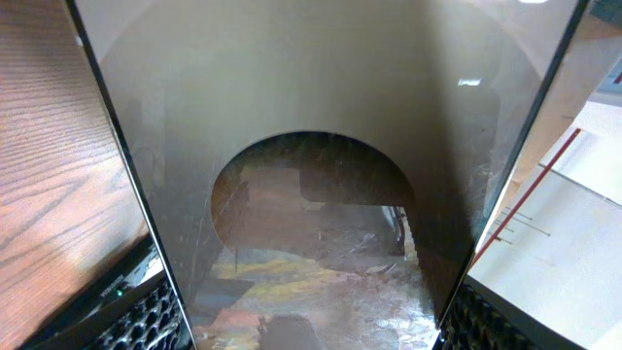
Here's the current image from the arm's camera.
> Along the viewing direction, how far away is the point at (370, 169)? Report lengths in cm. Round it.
7
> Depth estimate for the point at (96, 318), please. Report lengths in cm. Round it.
6
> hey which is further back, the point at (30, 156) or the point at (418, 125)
point at (30, 156)
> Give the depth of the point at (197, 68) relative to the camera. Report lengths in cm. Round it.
6
